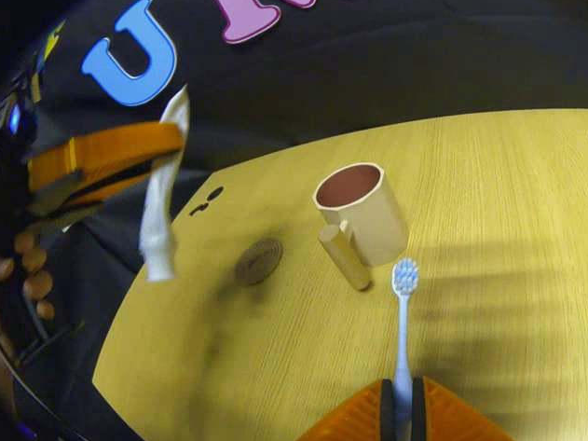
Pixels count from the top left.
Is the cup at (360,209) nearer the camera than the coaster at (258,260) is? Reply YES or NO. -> YES
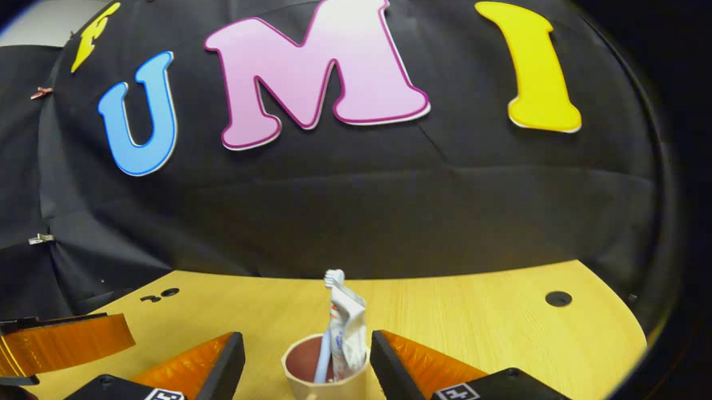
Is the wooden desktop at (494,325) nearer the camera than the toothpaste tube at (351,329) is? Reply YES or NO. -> NO
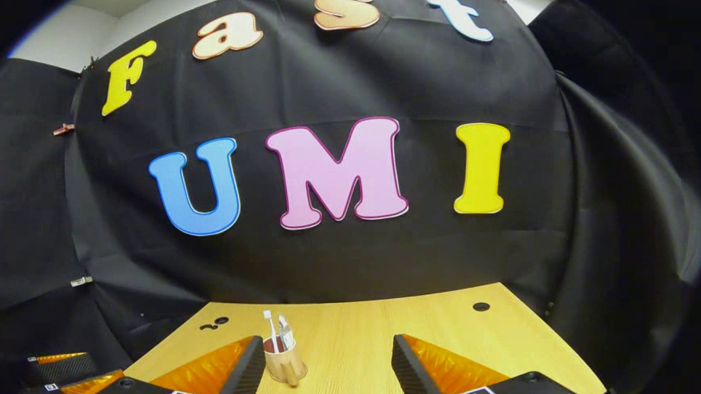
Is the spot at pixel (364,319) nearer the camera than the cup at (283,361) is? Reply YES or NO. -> NO
